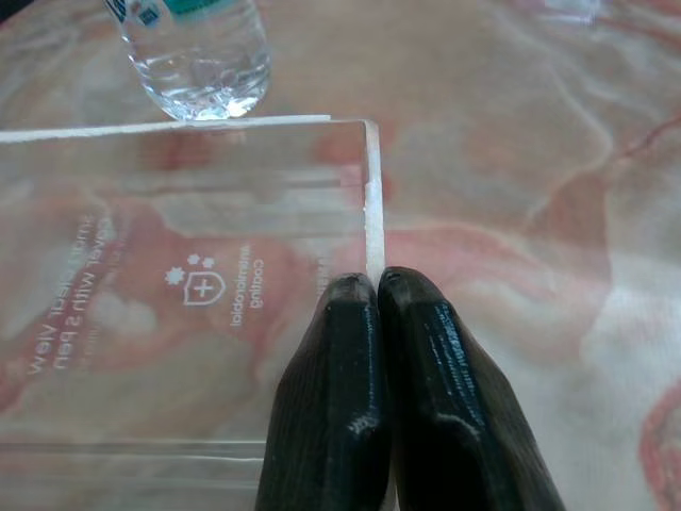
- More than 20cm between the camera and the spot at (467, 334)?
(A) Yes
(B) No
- B
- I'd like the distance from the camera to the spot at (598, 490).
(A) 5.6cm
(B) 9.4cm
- B
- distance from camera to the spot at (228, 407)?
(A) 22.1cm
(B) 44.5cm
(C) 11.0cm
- C
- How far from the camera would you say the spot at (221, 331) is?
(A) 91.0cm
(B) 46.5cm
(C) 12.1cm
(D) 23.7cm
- C
